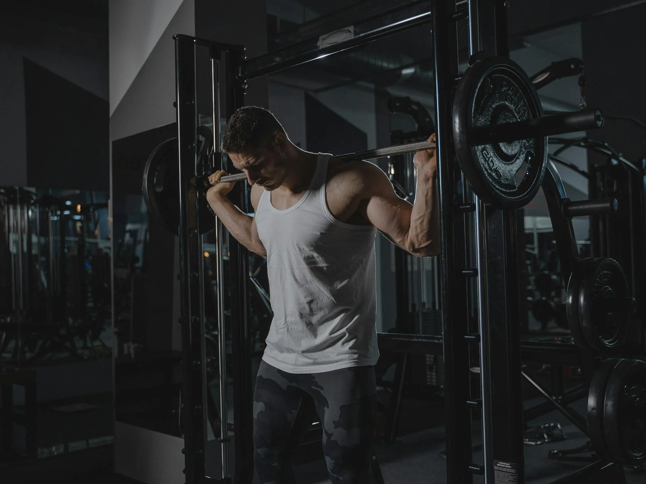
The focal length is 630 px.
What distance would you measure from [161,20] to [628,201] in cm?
404

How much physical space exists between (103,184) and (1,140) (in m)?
0.96

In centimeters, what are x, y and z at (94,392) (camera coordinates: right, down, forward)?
(-209, 137, 574)

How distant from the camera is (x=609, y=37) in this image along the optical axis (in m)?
6.49

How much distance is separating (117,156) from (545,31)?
447 centimetres

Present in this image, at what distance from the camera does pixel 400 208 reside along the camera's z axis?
1629 millimetres

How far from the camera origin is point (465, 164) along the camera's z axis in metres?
1.37

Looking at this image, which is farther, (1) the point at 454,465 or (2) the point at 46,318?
(2) the point at 46,318

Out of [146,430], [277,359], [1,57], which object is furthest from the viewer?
[1,57]

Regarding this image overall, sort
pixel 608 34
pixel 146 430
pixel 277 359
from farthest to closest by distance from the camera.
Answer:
1. pixel 608 34
2. pixel 146 430
3. pixel 277 359

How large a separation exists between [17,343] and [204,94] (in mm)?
3465

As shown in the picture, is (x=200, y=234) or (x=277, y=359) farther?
(x=200, y=234)

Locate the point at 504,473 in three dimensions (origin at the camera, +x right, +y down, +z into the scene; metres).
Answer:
(0.43, 0.55, 1.49)

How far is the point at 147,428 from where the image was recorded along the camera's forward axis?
10.9ft

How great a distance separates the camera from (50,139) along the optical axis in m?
5.62

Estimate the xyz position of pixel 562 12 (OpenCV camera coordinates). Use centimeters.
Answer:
(214, -206, 559)

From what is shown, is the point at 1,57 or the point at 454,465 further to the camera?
the point at 1,57

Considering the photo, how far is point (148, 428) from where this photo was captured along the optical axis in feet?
10.9

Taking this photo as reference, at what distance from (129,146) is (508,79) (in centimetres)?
248

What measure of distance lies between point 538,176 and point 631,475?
7.62 feet

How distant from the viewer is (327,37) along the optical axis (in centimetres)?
196

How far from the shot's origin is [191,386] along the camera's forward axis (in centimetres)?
227

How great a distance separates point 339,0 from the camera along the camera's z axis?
5.66 meters
